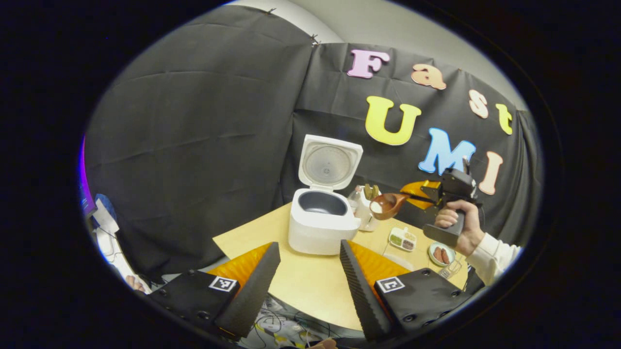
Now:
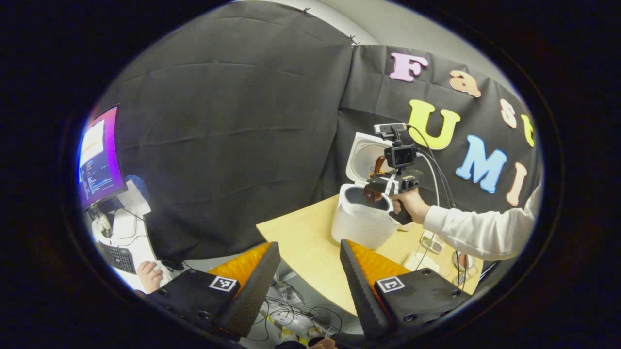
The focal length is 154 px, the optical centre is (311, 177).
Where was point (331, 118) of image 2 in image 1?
[285, 120]
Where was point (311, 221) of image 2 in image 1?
[269, 229]
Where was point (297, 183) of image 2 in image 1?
[254, 190]
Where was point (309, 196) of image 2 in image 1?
[269, 202]
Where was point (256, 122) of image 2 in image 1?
[206, 130]
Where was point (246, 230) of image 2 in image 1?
[210, 242]
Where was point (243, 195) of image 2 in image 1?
[201, 207]
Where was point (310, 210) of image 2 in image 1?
[267, 218]
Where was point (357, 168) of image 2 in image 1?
[310, 171]
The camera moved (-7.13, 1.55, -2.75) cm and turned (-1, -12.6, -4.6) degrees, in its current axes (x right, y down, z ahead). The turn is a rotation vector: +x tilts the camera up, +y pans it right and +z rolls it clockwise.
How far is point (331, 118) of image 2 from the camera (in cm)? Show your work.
In image 1: (285, 120)
Lens distortion: too large to triangulate
Depth by eye ≈ 111.1 cm
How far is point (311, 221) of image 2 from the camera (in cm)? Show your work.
In image 1: (269, 229)
Lens distortion: too large to triangulate
Depth by eye ≈ 68.7 cm
